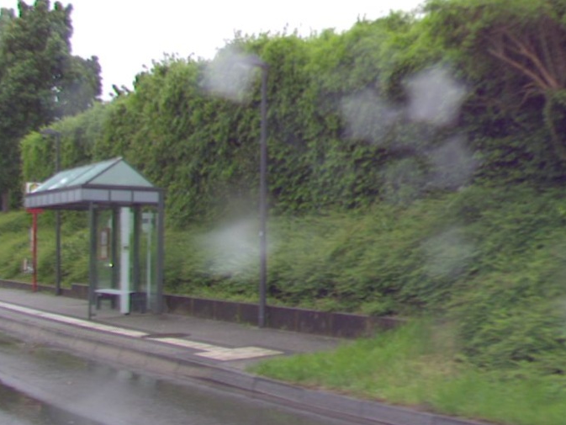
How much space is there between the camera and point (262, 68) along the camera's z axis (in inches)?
728

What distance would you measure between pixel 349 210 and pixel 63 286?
12.4 metres

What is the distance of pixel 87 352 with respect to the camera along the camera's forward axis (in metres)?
14.2

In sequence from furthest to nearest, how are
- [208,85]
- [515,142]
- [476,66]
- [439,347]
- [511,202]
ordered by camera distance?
[208,85], [476,66], [515,142], [511,202], [439,347]

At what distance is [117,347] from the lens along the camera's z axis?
13.1 metres

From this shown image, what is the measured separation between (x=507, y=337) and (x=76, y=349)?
7974 mm

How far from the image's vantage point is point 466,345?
361 inches

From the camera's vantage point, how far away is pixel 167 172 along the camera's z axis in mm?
23201

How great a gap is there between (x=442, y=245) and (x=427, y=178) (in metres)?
2.68

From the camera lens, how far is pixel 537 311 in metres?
8.37

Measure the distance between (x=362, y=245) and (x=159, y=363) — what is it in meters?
3.61

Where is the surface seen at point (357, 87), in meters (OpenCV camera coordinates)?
(1.42, -2.28, 15.89)

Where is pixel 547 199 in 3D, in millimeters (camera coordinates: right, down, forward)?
(3621, -174, 11122)

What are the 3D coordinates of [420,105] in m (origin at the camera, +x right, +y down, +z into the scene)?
(2.43, -1.84, 14.72)

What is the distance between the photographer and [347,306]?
13.2 m

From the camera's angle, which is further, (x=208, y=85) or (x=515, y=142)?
(x=208, y=85)

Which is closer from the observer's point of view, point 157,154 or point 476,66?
point 476,66

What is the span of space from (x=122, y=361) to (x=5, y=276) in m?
20.3

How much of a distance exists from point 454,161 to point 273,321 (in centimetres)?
409

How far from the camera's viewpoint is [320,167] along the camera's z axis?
17.3 m

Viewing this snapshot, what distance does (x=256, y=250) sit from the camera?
1645 centimetres

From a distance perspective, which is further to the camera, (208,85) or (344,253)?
(208,85)

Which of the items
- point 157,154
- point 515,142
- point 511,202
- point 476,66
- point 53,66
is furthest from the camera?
point 53,66
